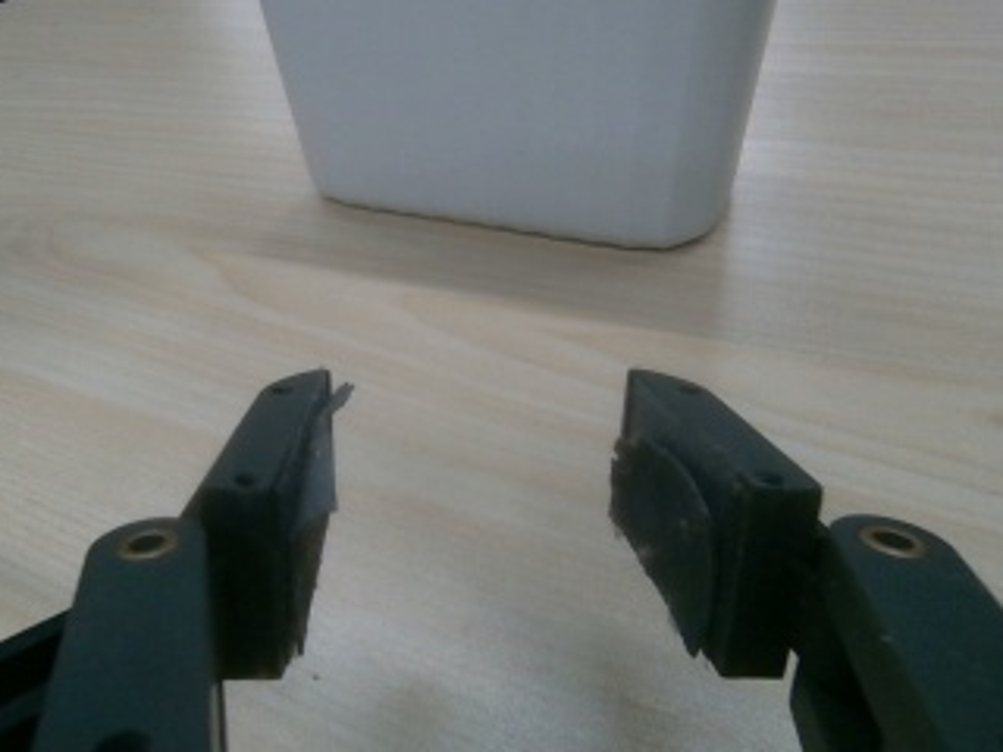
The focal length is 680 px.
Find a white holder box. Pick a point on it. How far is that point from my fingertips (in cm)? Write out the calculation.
Where the fingertips would meet: pixel (469, 415), depth ≈ 11.2 cm
White holder box: pixel (540, 117), depth ≈ 19.2 cm
Forward = object depth − fingertip depth = 19.2 − 11.2 = 8.0 cm
Right of the fingertips ≈ 2.6 cm
Down from the fingertips ≈ -8.0 cm
Distance = √(forward² + right² + down²) = √(8.0² + 2.6² + (-8.0)²) = 11.6 cm
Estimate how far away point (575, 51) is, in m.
0.175
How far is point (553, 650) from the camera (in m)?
0.122
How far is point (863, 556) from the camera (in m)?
0.064
